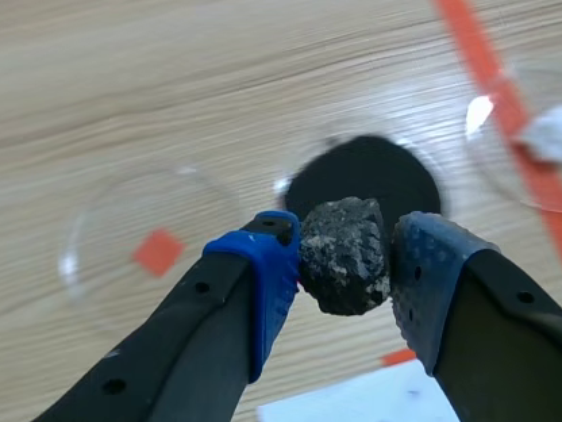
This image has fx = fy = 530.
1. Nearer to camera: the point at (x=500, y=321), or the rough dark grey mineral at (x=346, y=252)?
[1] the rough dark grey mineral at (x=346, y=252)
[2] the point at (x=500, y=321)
[2]
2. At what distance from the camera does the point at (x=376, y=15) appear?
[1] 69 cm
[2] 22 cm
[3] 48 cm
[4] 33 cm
[4]
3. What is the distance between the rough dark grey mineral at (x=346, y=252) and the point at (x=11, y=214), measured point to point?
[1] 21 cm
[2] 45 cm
[1]
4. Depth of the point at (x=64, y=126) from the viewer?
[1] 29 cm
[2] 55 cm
[1]
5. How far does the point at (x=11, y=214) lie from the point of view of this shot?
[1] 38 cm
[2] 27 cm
[2]
